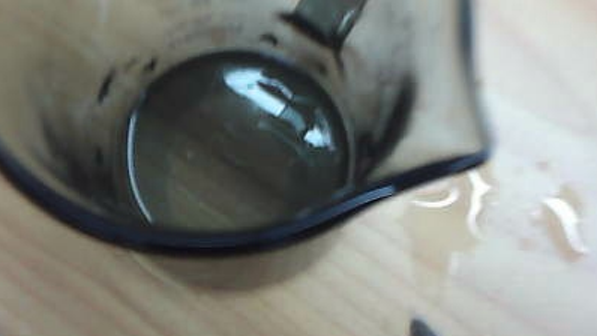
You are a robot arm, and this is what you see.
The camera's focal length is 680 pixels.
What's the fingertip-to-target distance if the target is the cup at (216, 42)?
My estimate: 6.2 cm.
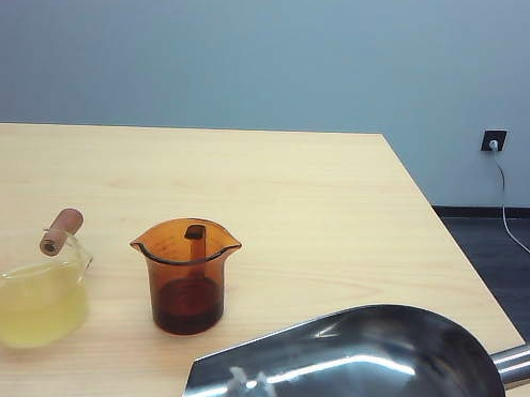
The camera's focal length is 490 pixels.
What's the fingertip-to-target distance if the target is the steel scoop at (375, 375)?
My estimate: 19.9 cm.
